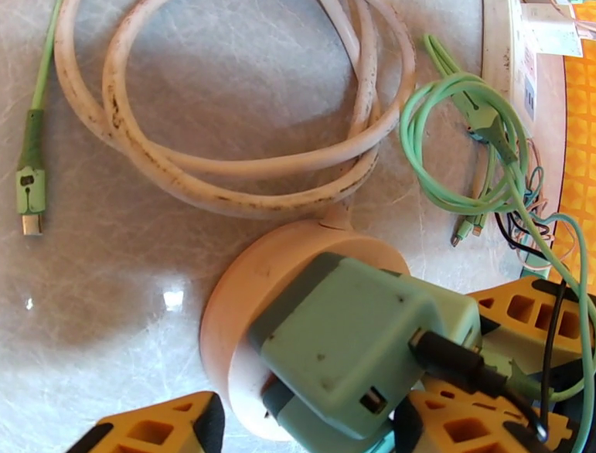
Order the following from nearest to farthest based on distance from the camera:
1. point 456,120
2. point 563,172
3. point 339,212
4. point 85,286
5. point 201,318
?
point 85,286 → point 201,318 → point 339,212 → point 456,120 → point 563,172

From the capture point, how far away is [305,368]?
0.246 ft

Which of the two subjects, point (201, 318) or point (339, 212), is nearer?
point (201, 318)

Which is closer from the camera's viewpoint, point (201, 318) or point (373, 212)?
point (201, 318)

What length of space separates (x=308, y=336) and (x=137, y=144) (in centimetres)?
7.1

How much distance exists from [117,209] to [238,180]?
0.044 m

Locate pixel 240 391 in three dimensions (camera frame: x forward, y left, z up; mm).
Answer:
(101, 20, -57)

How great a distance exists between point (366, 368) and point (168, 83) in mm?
102

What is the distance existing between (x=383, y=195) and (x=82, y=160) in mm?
138

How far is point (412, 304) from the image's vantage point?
0.239ft

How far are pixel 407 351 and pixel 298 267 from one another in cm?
4.4

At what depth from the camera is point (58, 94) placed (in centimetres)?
7.3

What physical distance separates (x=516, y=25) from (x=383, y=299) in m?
0.267

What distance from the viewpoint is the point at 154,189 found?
0.330ft

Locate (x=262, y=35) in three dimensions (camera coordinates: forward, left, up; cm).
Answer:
(10.7, 1.4, 7.3)

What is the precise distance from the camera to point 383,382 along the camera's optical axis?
69 millimetres

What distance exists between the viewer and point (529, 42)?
198 millimetres

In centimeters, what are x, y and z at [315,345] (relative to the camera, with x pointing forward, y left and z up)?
(7.9, -0.4, -3.0)

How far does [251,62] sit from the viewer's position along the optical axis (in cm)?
10.8

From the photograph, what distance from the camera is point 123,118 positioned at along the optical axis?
0.078m

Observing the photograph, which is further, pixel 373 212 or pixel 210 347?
pixel 373 212

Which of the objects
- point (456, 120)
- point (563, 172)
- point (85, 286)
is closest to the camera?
point (85, 286)

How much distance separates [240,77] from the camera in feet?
0.352
